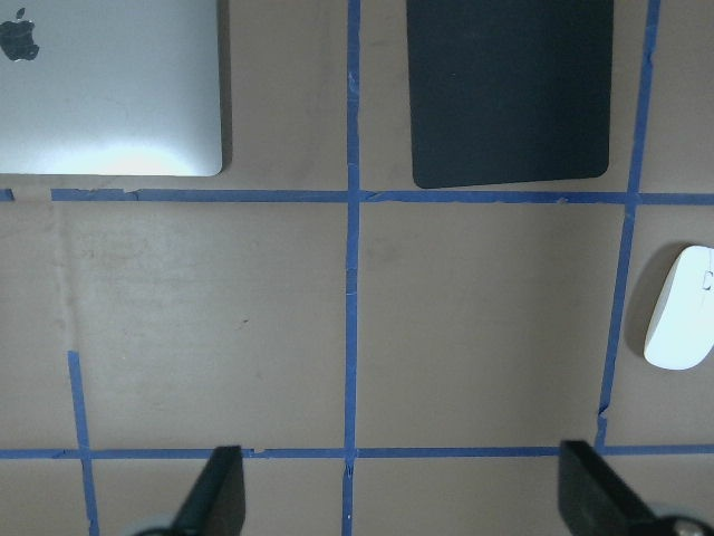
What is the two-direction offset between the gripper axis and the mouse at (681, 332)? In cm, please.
Right by 27.5 centimeters, then down by 2.7 centimeters.
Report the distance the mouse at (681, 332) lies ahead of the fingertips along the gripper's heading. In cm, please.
29.9 centimeters.
